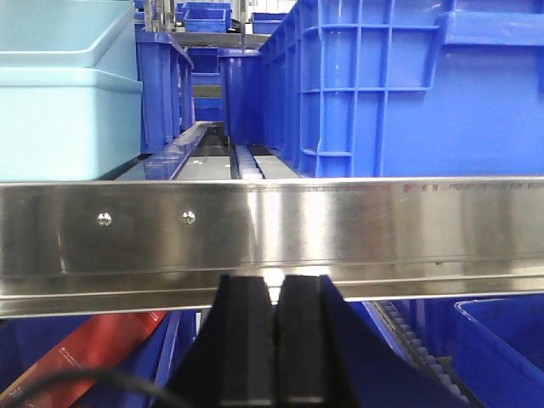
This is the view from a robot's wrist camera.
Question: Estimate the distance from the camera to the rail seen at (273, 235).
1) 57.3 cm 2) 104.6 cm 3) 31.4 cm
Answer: 3

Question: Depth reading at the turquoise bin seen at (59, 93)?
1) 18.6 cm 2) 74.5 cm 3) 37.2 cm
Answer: 3

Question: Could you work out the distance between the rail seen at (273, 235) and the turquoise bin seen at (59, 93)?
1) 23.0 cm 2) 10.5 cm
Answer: 1

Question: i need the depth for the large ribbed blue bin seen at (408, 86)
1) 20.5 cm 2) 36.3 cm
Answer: 2

